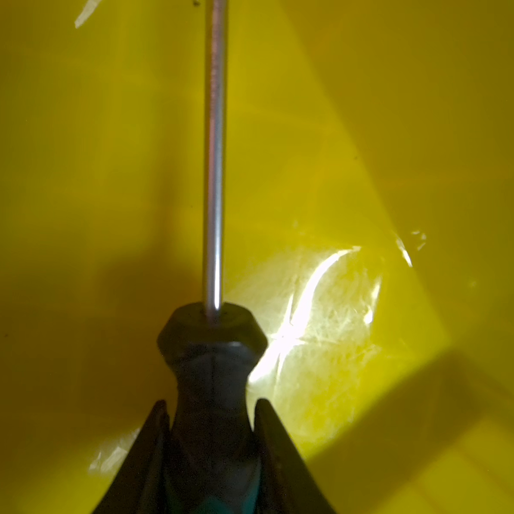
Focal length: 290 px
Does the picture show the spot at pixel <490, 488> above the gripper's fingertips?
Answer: no
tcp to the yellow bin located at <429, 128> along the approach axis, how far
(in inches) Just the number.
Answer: 0.5
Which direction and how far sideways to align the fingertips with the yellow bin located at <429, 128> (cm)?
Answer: right by 5.2
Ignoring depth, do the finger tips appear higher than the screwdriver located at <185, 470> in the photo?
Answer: yes
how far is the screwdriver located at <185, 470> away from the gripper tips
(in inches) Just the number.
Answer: 1.0
